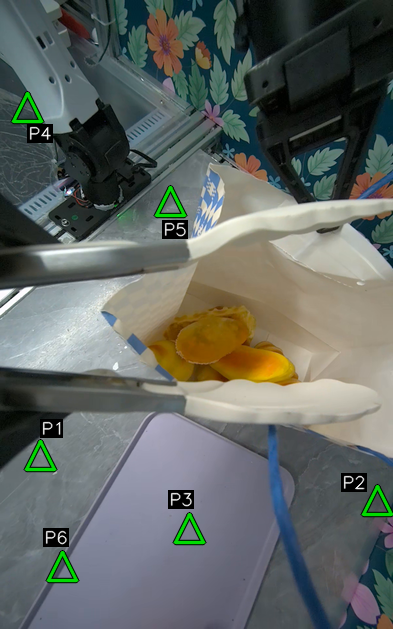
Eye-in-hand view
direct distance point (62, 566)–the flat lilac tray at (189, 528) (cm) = 17.4
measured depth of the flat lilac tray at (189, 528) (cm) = 34.7
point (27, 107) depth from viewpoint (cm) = 44.6
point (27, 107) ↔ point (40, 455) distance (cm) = 65.8
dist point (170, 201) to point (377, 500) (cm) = 69.3
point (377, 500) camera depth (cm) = 40.7
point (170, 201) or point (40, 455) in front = point (40, 455)
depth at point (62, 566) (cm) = 31.4
